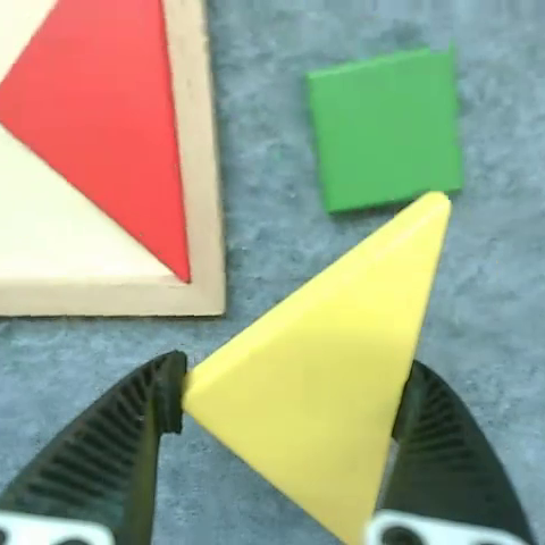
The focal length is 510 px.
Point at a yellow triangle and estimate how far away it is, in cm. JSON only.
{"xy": [300, 394], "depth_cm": 11.1}
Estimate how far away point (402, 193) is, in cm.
12.9
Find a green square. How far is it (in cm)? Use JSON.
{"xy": [385, 110], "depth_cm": 12.3}
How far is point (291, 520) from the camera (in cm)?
17.6
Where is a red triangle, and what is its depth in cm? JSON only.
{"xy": [85, 97], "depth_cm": 12.7}
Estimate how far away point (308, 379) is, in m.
0.109
